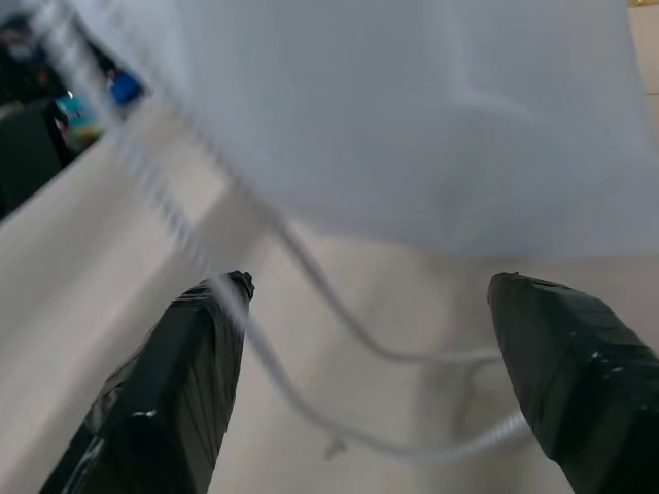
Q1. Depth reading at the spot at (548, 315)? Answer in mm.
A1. 76 mm

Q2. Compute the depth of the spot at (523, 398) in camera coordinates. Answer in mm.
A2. 81 mm

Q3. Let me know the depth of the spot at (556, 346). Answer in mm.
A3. 71 mm

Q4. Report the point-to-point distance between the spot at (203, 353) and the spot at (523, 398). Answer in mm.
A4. 63 mm

